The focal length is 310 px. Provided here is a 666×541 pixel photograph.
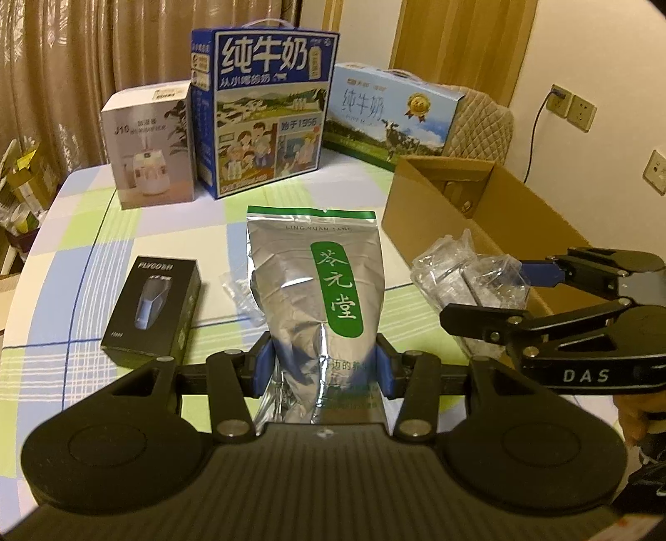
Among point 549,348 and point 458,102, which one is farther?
point 458,102

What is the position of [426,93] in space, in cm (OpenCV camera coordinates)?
(19.4, -32.4, 50.8)

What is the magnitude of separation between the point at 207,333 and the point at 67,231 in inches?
13.32

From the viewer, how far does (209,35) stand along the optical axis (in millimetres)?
305

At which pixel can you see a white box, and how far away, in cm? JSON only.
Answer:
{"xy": [152, 142], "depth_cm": 38.3}

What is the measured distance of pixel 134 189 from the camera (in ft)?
1.394

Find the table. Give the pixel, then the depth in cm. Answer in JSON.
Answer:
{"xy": [125, 233], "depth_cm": 40.4}

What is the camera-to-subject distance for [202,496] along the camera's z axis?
0.039 m

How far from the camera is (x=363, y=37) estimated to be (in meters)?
0.699

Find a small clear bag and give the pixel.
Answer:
(237, 287)

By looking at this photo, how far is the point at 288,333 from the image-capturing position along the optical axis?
0.433 ft

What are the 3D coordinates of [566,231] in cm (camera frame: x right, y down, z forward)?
(35.9, -4.7, 35.7)

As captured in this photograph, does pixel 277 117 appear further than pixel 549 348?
Yes

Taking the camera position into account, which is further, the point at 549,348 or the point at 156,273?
the point at 156,273

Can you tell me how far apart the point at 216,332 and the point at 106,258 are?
214mm

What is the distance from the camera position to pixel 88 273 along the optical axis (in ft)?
1.113

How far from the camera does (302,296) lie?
5.47 inches

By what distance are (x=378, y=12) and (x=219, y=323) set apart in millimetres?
813

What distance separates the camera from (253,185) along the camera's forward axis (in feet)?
1.721

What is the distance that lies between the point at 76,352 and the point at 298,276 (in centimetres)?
31.0
